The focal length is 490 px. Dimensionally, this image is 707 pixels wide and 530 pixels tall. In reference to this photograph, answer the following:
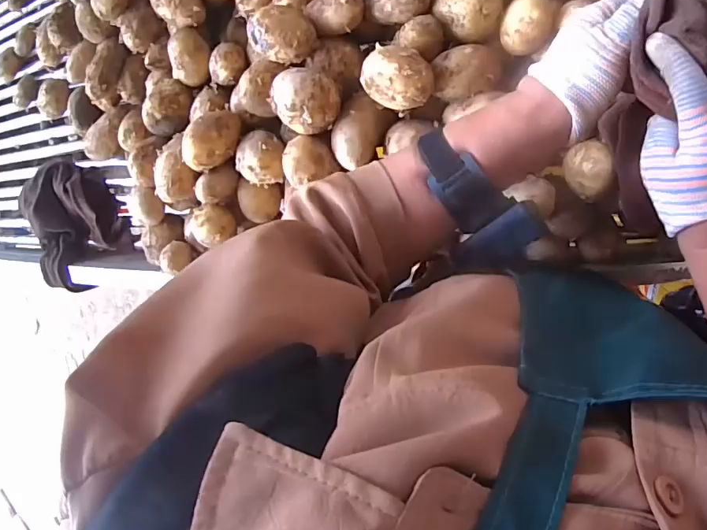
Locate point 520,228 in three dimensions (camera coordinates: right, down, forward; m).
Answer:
(0.116, -0.025, 0.322)

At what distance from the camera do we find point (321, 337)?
0.24 m

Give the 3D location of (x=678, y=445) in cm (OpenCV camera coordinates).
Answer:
(12.0, 7.8, 15.2)

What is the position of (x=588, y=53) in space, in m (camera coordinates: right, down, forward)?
(0.143, -0.135, 0.259)

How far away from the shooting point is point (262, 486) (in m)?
0.14

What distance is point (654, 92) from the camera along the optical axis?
246 millimetres

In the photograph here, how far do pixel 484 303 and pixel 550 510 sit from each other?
12.5 centimetres

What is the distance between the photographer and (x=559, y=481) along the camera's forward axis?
0.14 meters

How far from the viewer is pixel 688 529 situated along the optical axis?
0.419 ft

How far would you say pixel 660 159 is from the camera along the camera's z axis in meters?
0.26

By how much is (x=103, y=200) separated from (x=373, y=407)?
2.153ft

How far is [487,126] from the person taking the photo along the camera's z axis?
11.81 inches

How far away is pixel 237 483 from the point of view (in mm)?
137

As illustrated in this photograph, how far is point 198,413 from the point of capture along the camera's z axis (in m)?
0.17
